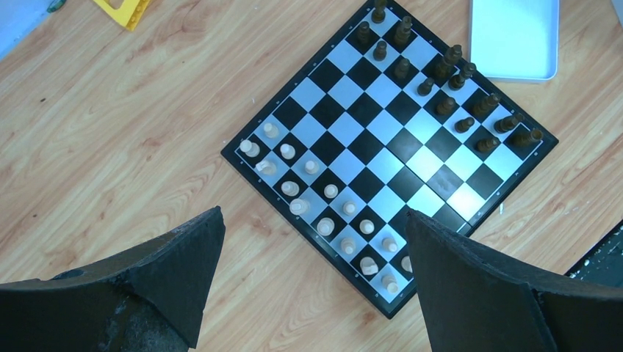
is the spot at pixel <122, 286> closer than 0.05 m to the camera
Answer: Nope.
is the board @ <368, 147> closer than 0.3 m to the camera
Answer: Nope.
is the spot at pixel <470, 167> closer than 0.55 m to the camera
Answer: Yep.
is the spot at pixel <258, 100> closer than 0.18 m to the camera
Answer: Nope.
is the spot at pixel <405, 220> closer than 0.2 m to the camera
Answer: Nope.
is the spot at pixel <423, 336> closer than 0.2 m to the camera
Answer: Nope.
